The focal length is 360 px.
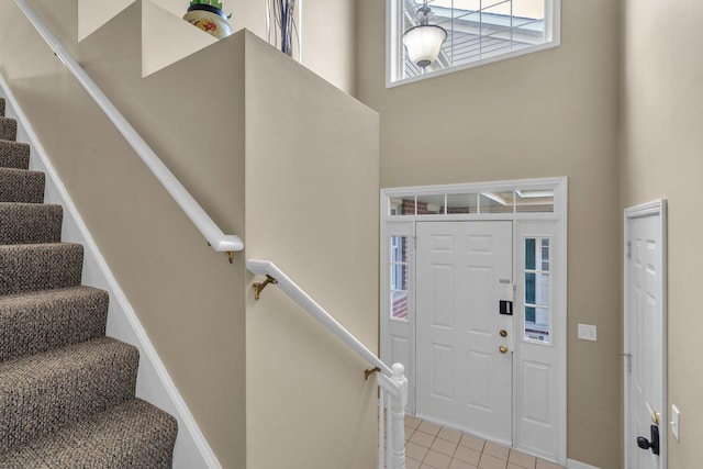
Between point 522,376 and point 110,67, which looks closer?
point 110,67

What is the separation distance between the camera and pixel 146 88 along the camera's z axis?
129 centimetres

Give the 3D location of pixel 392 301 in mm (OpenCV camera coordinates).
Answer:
(412, 670, 3602)

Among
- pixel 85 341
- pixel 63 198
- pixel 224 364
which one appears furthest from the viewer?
pixel 63 198

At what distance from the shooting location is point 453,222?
3211 mm

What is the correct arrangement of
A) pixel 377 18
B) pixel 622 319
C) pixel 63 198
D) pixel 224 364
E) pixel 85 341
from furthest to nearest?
pixel 377 18, pixel 622 319, pixel 63 198, pixel 85 341, pixel 224 364

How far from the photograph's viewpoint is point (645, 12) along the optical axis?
186 cm

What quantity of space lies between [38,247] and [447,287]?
9.23ft

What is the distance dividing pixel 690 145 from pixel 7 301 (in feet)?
7.93

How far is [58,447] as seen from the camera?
985 millimetres

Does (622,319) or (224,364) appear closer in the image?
(224,364)

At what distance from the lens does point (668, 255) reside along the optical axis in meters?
1.50

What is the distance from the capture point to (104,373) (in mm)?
1179

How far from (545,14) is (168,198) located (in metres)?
3.20

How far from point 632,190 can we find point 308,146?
2056 millimetres

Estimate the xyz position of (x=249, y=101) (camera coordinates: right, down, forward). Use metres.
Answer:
(-0.29, -0.38, 1.02)

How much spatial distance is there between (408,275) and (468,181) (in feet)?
3.39

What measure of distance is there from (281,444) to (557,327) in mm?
2439

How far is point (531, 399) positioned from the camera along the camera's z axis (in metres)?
2.86

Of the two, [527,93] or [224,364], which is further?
[527,93]

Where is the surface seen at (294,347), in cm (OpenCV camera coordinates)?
(-19, 37, 119)

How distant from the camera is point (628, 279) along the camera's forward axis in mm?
2338

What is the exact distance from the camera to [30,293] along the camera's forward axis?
135cm
